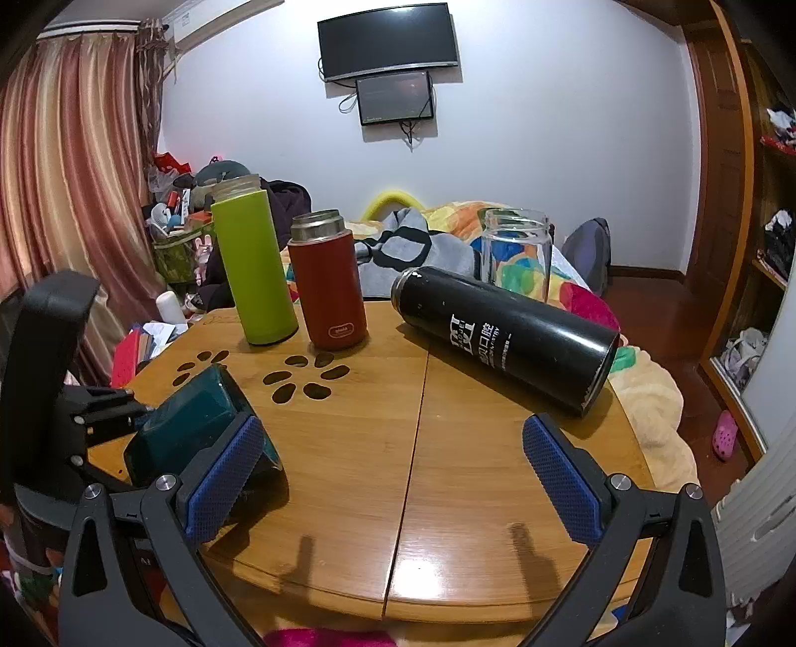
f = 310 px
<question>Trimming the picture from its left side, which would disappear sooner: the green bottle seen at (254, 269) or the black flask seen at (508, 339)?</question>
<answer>The green bottle</answer>
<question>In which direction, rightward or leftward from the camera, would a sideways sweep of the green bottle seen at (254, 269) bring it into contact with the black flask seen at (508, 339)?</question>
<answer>Rightward</answer>
